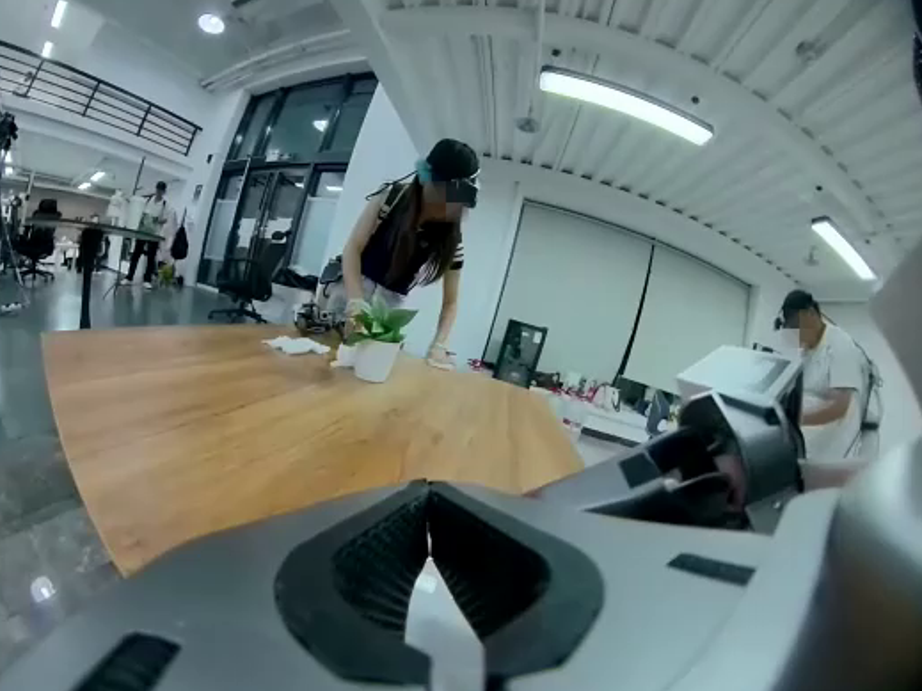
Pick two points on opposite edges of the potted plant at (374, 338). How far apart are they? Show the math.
Real size ≈ 11.2 cm
Edges: (352, 329), (398, 349)
Size in the image = √((398 − 352)² + (349 − 329)²) = 50 px
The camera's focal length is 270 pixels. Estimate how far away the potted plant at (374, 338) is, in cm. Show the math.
Distance from the camera = focal length × real size ÷ size in the image = 270 × 11.2 ÷ 50 = 60.5 cm
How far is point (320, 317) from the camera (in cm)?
90.6
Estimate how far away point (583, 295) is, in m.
3.07
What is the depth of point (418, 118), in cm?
221.6
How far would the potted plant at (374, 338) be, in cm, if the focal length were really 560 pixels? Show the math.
Distance from the camera = focal length × real size ÷ size in the image = 560 × 11.2 ÷ 50 = 125.4 cm
